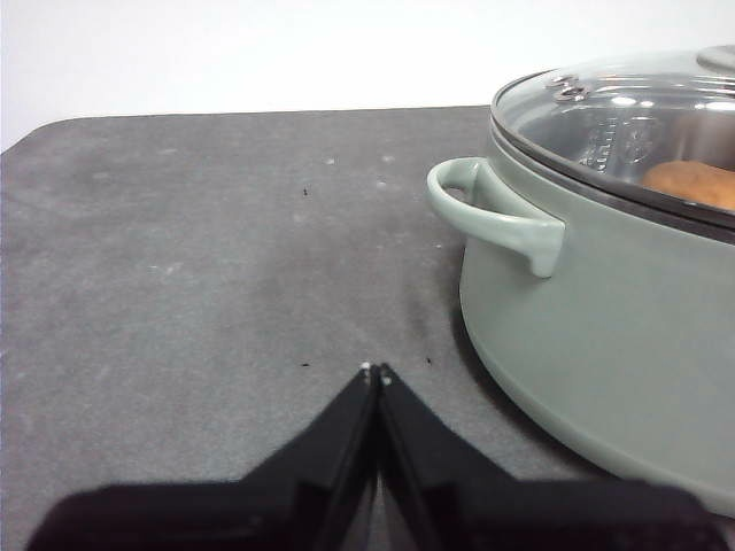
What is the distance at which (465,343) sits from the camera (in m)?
0.321

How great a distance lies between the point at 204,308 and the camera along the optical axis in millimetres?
351

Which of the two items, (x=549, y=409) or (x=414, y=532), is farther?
(x=549, y=409)

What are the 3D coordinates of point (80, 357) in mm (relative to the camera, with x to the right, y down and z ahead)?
(-175, 48, 310)

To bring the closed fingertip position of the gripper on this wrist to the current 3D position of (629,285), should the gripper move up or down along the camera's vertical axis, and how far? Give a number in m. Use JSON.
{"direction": "up", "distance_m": 0.024}

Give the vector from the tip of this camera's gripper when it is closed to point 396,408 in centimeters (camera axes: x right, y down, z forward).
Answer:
(0.4, -0.1, -2.9)

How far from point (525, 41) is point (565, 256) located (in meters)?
0.617

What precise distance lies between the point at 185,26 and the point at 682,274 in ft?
2.240

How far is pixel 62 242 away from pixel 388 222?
26.8 cm

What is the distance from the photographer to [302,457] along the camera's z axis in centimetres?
8.5

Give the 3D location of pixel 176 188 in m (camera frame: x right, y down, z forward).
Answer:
(-0.196, -0.086, 0.513)

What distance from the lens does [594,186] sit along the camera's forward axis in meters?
0.186

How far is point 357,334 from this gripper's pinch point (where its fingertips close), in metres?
0.196

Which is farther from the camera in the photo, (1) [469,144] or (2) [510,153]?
(1) [469,144]

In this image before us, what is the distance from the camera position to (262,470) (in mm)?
83

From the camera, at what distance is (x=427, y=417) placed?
0.100 meters

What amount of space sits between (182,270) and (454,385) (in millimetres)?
222

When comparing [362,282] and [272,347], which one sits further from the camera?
[362,282]

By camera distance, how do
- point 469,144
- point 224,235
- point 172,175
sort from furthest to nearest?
1. point 469,144
2. point 172,175
3. point 224,235

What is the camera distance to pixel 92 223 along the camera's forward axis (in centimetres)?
45.3

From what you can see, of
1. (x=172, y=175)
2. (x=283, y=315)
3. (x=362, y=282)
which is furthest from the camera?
(x=172, y=175)

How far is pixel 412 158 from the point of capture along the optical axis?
1.908ft

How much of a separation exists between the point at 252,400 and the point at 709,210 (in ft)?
0.741

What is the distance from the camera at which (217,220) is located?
17.97 inches

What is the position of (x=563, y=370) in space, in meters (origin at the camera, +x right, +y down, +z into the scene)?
(0.078, 0.039, 0.219)

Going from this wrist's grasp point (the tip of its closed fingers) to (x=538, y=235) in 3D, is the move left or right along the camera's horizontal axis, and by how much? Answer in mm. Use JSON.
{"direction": "right", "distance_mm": 61}

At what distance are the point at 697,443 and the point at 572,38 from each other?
672mm
